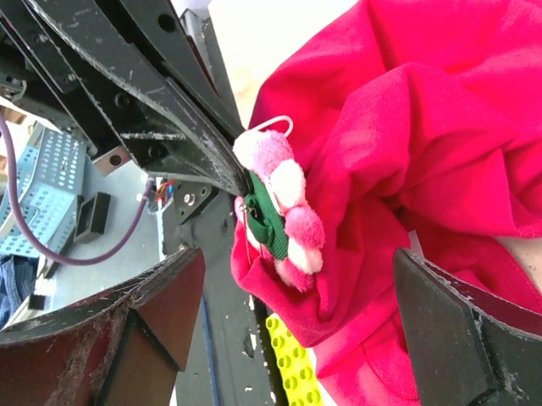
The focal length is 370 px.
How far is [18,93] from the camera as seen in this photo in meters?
0.28

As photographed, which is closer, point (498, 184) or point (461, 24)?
point (498, 184)

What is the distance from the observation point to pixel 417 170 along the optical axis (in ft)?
0.57

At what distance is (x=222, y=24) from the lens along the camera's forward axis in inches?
20.63

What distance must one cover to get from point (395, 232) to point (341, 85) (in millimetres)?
100

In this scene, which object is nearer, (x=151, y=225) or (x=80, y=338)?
(x=80, y=338)

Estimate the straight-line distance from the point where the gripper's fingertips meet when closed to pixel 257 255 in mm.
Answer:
17

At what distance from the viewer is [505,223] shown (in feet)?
0.51

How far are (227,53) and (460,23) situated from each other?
33.6 centimetres

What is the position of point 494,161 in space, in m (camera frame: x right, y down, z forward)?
(0.103, -0.019, 0.160)

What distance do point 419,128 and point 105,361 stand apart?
0.477 ft

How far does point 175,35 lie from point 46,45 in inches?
2.14

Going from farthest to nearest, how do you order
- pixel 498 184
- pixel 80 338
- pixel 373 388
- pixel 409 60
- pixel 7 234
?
pixel 7 234 > pixel 409 60 > pixel 373 388 > pixel 498 184 > pixel 80 338

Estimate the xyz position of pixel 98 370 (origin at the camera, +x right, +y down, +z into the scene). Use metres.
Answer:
(-0.035, 0.034, 0.077)

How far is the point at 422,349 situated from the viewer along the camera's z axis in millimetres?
109

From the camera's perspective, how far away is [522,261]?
6.78 inches

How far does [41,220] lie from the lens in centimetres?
70.8

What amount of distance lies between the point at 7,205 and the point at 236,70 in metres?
0.65

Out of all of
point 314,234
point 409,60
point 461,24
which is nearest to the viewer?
point 314,234

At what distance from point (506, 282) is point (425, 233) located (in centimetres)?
5.0

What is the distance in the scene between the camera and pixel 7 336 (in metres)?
0.07

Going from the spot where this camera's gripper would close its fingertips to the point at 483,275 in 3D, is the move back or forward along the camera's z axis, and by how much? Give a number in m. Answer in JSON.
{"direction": "forward", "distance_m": 0.023}

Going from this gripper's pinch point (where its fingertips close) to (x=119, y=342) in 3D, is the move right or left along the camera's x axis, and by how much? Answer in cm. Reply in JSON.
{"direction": "left", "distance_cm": 4.4}

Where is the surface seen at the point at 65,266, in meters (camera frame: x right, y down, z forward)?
(-0.359, 0.113, 0.676)

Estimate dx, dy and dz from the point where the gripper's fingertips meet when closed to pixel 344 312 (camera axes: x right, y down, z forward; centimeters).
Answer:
(2.1, 2.5, 0.6)

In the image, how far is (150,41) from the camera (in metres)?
0.16

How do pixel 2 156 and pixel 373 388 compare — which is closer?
pixel 373 388
